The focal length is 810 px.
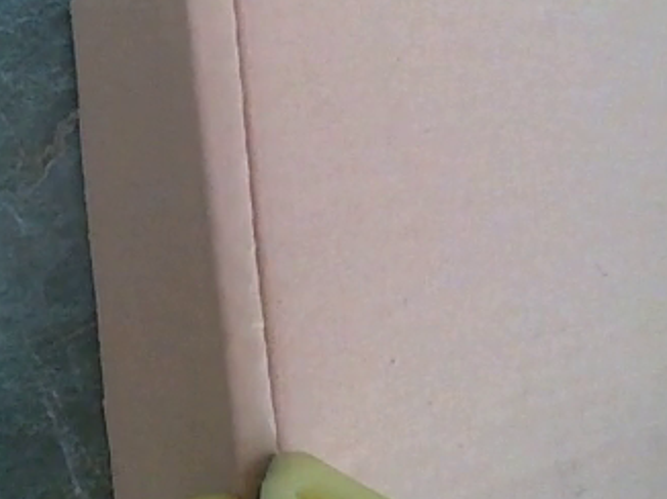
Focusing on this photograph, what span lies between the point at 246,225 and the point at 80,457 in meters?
0.053

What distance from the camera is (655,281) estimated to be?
141 millimetres

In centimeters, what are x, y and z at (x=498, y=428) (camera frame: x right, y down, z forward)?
(2.2, 2.5, 11.7)

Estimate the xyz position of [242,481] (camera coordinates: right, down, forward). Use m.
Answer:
(-0.010, 0.026, 0.091)

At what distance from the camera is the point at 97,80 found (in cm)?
11.1

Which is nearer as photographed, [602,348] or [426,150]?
[426,150]

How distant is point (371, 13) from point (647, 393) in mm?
79

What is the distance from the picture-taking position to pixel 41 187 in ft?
0.384

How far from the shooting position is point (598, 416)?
0.428ft

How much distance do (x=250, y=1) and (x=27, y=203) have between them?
0.048 m

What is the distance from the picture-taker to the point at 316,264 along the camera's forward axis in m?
0.098

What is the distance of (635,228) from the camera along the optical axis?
0.451 feet

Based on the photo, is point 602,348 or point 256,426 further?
point 602,348

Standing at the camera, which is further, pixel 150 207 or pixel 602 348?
pixel 602 348

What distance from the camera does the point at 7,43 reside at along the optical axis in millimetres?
114

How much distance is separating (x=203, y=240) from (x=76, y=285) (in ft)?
0.125

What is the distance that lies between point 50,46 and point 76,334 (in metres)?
0.045

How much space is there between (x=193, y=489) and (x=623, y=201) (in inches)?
3.23

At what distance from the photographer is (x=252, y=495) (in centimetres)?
9.1

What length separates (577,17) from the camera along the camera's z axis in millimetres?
130

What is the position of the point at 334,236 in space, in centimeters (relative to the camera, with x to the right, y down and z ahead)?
(0.0, -0.2, 9.9)
